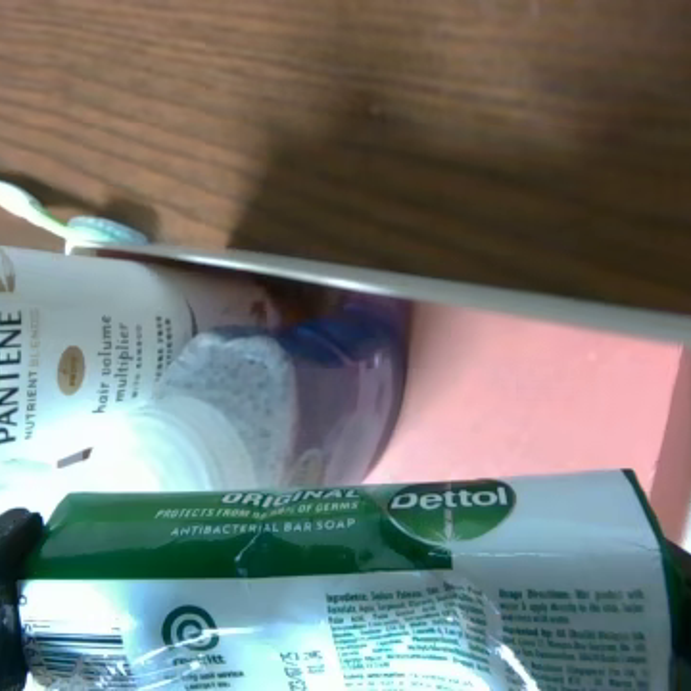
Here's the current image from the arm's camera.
Query: Which way should the end effector shift to line up with the green packet located at (478, 584), left or right?
Result: right
Query: Estimate the straight-line distance from the gripper tips to the toothbrush located at (91, 229). Report lengths in cm. Digits only.
Result: 24.5
